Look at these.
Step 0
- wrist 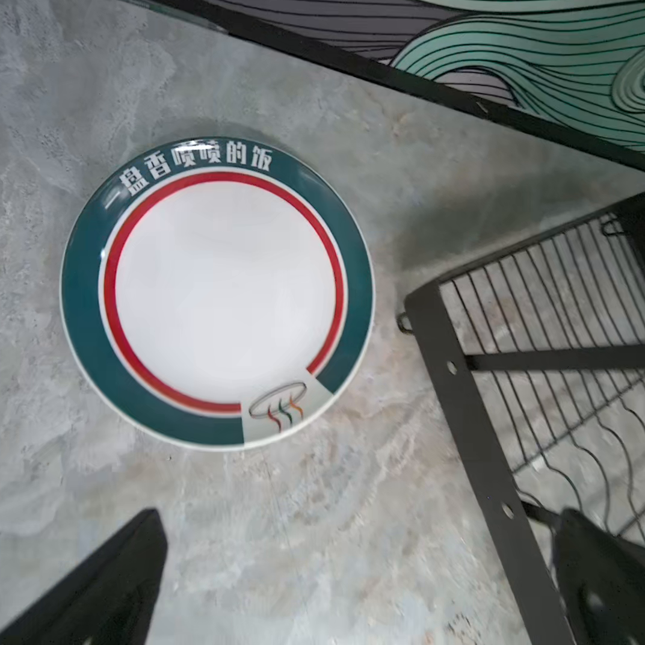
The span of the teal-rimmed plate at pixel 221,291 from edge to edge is 7.9 inches.
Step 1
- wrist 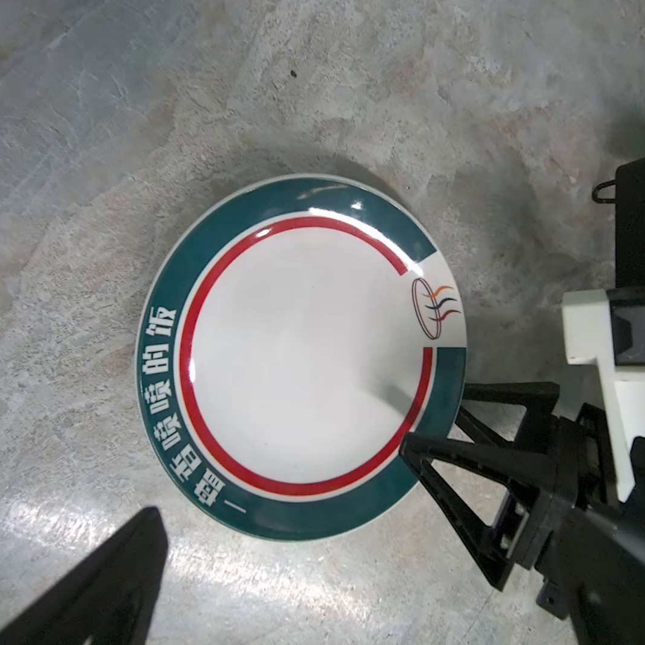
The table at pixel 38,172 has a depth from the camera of 8.1 inches.
